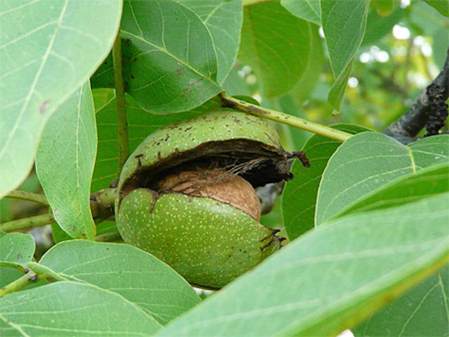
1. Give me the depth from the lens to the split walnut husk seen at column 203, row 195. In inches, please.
11.3 inches.
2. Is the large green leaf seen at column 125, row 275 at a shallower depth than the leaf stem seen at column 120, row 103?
Yes.
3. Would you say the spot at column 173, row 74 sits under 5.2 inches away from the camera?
No.
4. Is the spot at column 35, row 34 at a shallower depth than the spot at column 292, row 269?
No.
